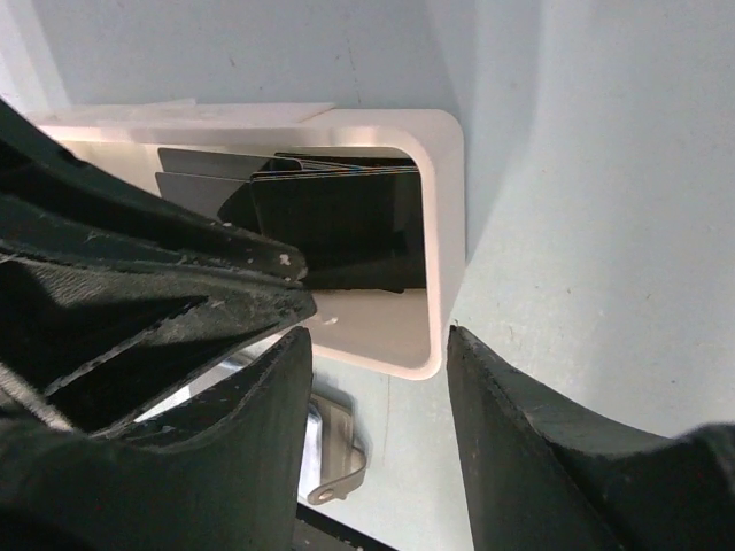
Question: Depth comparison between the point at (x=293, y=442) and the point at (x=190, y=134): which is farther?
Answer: The point at (x=190, y=134).

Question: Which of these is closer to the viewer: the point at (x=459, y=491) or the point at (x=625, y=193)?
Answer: The point at (x=625, y=193).

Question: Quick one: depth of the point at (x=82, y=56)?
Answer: About 28.2 cm.

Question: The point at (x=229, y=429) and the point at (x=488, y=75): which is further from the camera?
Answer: The point at (x=488, y=75).

